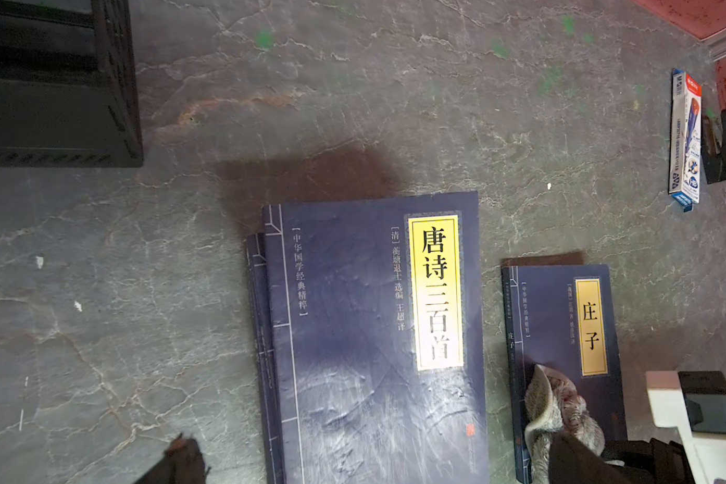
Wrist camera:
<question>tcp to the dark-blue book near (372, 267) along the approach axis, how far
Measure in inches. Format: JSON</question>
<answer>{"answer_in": 5.0}</answer>
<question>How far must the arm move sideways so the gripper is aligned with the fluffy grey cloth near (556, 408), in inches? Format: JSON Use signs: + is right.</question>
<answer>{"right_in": 6.0}</answer>
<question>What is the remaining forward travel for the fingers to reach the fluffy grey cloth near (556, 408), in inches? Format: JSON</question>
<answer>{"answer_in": 5.8}</answer>
